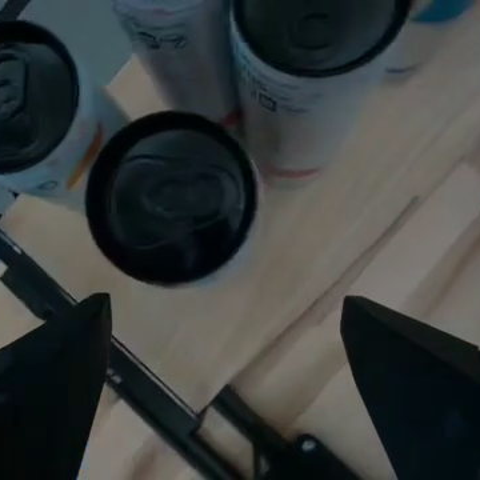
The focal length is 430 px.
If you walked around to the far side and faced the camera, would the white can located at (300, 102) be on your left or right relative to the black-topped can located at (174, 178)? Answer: left
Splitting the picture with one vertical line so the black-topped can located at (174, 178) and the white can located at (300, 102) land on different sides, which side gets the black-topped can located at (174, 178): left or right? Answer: left
